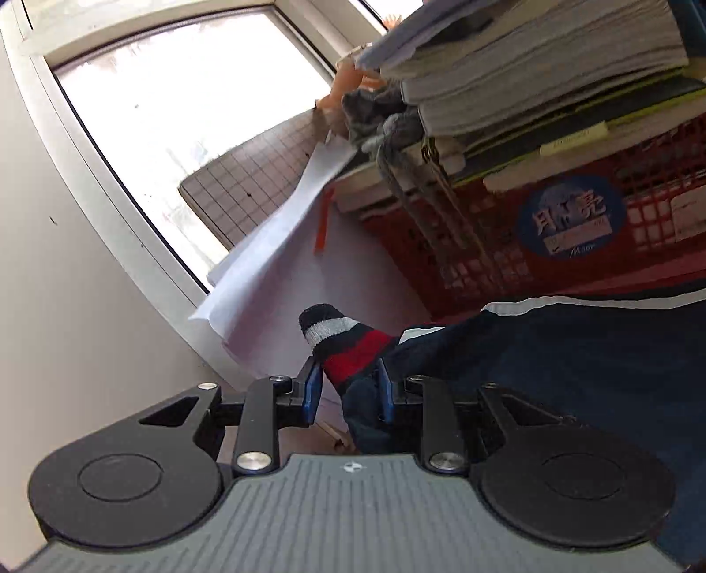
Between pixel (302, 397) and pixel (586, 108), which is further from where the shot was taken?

pixel (586, 108)

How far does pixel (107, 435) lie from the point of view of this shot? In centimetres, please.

5.7 cm

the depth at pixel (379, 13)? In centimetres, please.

39.1 cm

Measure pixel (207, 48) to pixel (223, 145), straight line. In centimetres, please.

16.1 cm

